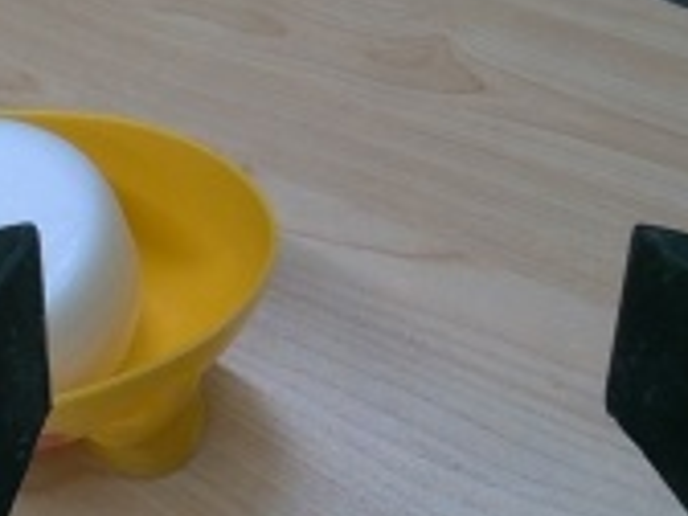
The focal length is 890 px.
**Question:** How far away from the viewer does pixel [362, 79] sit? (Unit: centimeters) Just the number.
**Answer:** 27.9

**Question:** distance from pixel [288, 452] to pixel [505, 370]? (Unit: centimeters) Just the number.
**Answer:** 5.6

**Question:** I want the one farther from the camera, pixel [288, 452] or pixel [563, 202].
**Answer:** pixel [563, 202]

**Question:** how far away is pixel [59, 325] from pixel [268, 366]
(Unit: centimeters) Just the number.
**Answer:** 7.3

